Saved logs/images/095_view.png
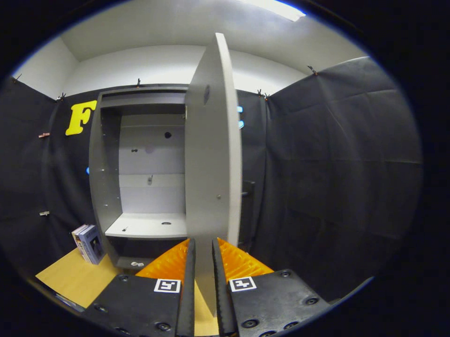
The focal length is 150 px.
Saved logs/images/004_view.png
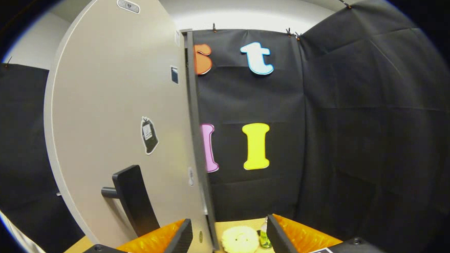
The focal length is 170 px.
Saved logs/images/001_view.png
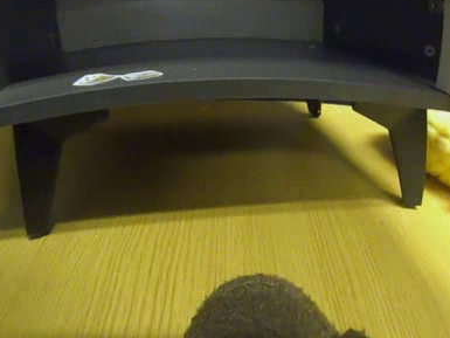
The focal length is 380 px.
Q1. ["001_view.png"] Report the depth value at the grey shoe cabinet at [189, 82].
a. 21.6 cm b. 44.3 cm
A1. a.

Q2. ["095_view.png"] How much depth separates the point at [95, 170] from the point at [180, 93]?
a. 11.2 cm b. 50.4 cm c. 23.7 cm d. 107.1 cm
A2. a.

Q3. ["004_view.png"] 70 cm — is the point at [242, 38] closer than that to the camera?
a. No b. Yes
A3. a.

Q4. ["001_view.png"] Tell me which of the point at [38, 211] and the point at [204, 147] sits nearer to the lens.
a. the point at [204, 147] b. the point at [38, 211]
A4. b.

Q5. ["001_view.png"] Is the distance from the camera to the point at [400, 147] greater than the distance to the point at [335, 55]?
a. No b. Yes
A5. a.

